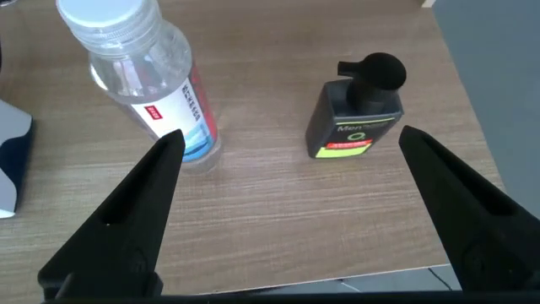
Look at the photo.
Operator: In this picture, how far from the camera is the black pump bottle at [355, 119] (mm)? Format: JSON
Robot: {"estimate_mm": 240}
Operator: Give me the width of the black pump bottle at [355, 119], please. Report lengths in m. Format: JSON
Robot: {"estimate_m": 0.072}
